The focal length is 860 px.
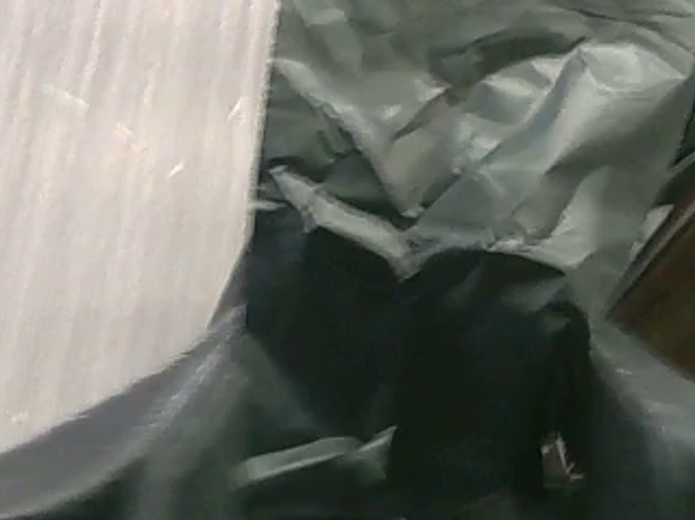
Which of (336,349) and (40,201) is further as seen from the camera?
(40,201)

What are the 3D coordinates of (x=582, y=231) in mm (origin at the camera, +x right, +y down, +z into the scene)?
(33, -4, 116)

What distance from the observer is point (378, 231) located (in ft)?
0.389

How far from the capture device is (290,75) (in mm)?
119

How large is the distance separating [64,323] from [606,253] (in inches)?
14.01

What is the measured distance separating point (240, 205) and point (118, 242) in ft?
0.207

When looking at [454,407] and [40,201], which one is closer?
[454,407]

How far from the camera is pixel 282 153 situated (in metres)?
0.121

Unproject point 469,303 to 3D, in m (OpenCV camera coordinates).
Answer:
(0.017, 0.006, 0.119)

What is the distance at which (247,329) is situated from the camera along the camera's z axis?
0.419ft

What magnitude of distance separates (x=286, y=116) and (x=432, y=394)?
1.78 inches

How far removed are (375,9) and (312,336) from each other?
0.047 meters

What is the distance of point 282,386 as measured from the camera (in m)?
0.129

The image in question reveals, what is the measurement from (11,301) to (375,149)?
358mm

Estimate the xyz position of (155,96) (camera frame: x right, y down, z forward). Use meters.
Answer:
(-0.105, -0.091, 0.482)

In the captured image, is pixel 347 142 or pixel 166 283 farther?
pixel 166 283

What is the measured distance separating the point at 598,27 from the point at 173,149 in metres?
0.379

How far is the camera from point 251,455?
0.423 ft

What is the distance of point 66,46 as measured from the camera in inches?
19.68

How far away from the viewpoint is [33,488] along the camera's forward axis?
0.250 ft

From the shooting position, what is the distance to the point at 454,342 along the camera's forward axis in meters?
0.122
